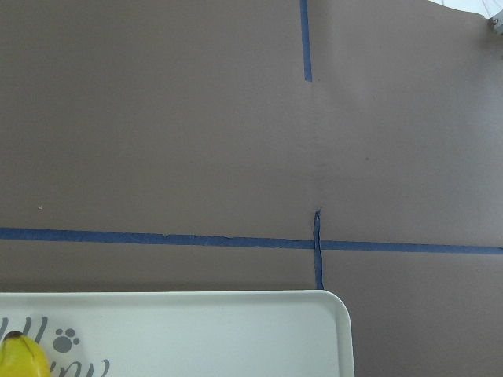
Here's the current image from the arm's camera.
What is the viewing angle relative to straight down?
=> approximately 25 degrees
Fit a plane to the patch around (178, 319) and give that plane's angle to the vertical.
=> approximately 90 degrees
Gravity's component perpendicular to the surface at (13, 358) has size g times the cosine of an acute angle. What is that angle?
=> approximately 17 degrees
